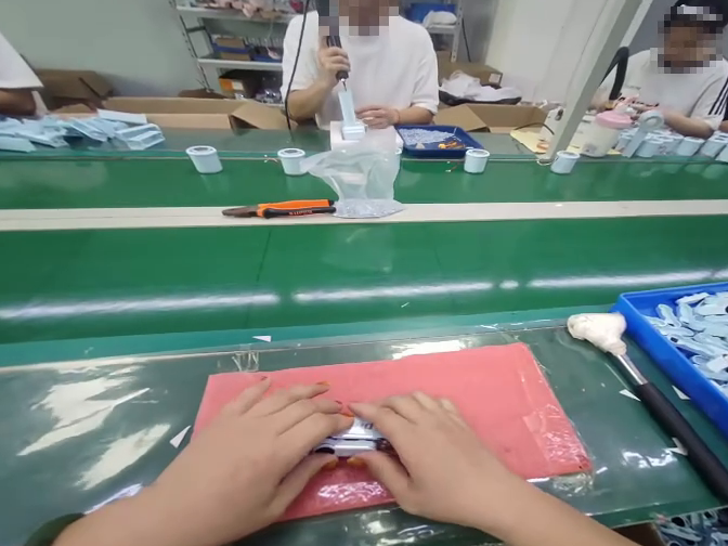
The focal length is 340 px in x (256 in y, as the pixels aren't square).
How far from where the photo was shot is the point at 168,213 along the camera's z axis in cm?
69.8

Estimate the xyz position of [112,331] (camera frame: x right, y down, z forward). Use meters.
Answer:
(-0.300, 0.096, 0.468)

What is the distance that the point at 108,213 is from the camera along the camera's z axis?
2.330 feet

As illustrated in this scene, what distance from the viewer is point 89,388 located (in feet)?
1.299

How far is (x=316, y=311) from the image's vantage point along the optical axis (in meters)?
0.471

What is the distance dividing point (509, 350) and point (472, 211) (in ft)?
1.397

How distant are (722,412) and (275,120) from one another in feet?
4.684

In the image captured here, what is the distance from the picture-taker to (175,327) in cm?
46.7

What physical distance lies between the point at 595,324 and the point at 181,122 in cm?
140.6

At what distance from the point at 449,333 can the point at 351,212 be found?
1.239ft

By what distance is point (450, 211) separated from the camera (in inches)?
27.76

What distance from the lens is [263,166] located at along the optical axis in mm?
882

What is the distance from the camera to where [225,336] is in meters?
0.445

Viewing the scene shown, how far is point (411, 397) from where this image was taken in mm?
302

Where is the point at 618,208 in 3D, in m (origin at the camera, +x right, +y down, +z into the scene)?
(0.538, -0.181, 0.659)

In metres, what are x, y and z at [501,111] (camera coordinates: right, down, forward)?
(0.649, -0.994, 1.581)

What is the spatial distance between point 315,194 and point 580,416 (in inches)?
32.72

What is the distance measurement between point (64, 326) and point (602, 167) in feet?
4.419
